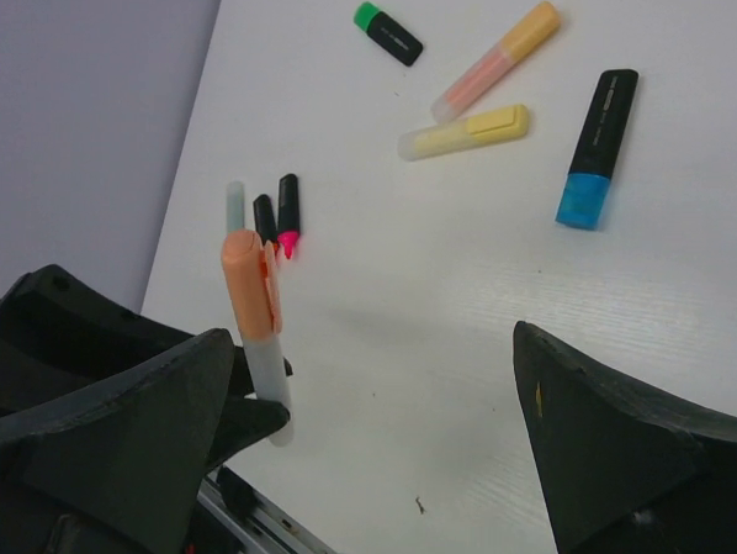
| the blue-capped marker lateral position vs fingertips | right 133 mm |
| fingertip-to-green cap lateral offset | left 15 mm |
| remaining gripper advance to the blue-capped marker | 162 mm |
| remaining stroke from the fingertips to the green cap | 426 mm |
